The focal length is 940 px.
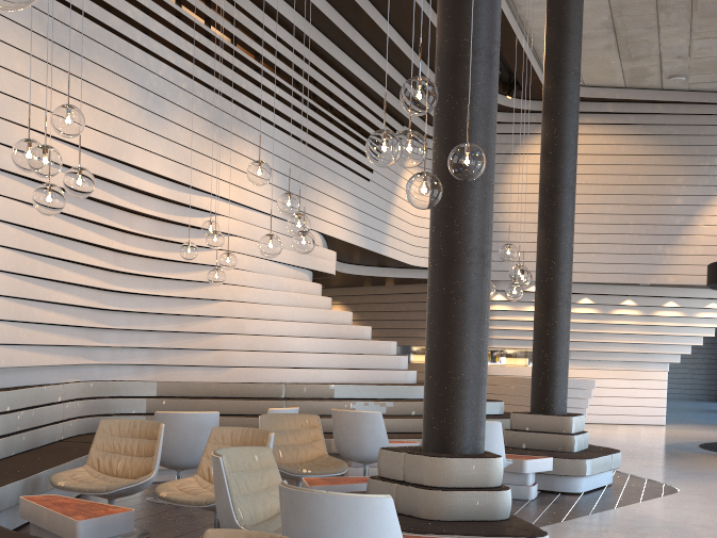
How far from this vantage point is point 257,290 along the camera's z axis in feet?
35.1

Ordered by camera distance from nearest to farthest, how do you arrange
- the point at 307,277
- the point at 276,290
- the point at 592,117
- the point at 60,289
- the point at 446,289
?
the point at 446,289 → the point at 60,289 → the point at 276,290 → the point at 307,277 → the point at 592,117

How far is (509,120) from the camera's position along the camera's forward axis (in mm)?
17728

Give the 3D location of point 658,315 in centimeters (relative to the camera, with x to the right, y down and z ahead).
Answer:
(588, 93, 1850)

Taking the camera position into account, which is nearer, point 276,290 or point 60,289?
point 60,289

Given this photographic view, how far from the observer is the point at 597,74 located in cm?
1660

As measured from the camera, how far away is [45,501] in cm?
530

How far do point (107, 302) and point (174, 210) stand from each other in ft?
3.72

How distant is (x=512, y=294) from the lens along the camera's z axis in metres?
8.54

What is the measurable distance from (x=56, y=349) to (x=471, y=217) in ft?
14.5

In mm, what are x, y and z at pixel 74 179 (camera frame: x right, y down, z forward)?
(-1506, -468, 5048)

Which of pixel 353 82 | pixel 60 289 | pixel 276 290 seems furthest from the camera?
pixel 353 82

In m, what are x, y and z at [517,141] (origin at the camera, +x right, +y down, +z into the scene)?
(2.93, -2.33, 17.81)

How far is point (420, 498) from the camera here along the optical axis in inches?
204

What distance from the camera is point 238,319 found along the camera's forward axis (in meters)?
10.4

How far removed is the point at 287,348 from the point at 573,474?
3655 mm

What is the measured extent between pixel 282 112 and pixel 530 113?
290 inches

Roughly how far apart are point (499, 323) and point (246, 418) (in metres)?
9.07

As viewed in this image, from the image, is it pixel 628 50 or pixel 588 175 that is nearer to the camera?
pixel 628 50

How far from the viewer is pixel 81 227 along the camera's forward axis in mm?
8077

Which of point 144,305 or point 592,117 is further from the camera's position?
point 592,117

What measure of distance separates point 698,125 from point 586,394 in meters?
5.27

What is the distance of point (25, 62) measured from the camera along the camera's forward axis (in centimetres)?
714
